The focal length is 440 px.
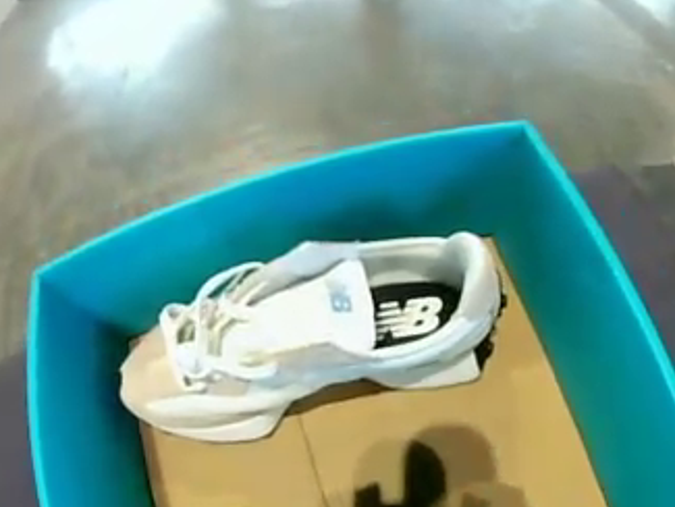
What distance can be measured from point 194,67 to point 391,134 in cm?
118.5

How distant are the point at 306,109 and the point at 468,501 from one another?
168.0 centimetres

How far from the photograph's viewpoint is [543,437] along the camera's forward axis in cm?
29.3

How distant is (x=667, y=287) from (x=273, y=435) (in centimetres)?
40.8

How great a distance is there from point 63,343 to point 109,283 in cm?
5.7

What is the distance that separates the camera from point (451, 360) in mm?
298

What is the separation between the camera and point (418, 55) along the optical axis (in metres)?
1.912

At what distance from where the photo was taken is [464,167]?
0.309m

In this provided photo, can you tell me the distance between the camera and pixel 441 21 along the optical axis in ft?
6.877

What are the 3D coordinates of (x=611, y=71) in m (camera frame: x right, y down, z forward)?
(1.353, -1.070, 1.864)

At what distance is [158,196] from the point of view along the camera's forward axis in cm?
158.2

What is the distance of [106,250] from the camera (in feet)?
0.903

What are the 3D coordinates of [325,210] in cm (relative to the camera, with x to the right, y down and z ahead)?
(-0.9, -3.1, 31.5)

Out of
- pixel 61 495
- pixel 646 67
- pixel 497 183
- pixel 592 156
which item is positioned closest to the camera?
pixel 61 495

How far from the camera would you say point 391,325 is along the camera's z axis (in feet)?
1.012

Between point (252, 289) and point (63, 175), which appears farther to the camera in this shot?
point (63, 175)

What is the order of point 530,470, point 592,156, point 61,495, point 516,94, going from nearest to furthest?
point 61,495 < point 530,470 < point 592,156 < point 516,94

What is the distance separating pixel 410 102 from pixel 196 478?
166.5 cm

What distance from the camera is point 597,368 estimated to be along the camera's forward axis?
0.256m

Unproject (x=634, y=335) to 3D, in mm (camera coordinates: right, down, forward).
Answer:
(173, 41, 210)

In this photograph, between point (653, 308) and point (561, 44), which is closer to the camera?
point (653, 308)

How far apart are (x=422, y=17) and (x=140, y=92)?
149.9 centimetres

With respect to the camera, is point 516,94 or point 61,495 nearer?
point 61,495
